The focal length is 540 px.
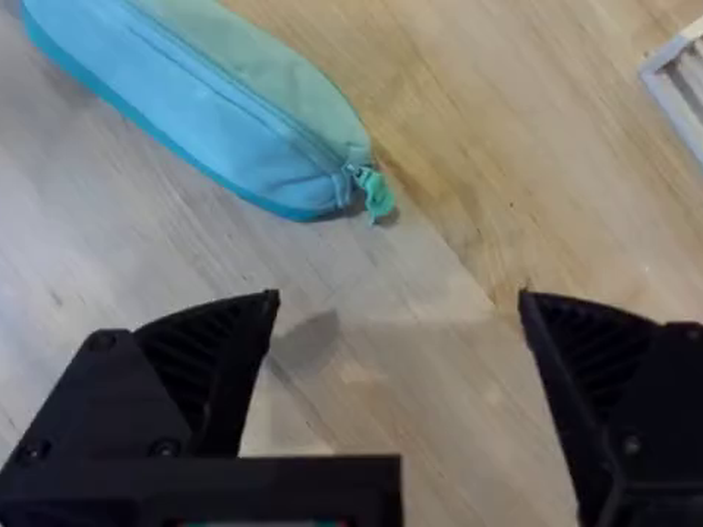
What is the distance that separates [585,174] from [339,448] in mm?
240

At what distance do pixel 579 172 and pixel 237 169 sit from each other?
0.721 feet

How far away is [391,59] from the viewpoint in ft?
1.16

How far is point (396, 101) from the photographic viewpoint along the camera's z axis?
35.1 cm

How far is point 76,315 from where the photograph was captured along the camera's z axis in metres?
0.34

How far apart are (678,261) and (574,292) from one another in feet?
0.25

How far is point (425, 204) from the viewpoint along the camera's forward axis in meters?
0.35

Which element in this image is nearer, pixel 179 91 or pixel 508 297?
pixel 179 91

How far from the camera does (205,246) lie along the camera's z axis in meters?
0.34

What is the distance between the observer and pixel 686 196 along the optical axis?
346 millimetres

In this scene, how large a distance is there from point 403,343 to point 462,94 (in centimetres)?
16.9

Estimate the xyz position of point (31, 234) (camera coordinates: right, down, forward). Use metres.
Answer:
(-0.195, -0.018, 0.345)

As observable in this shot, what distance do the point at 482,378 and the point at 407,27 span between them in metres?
0.24

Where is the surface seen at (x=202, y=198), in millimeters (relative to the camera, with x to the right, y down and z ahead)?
(-93, -41, 347)

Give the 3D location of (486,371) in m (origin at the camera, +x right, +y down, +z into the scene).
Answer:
(0.087, 0.069, 0.339)

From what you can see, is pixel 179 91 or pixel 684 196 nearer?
pixel 179 91

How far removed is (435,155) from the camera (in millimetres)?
348

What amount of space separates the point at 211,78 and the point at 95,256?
5.99 inches

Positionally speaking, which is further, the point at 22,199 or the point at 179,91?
the point at 22,199

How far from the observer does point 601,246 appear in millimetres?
344

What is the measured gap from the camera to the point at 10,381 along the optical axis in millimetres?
339
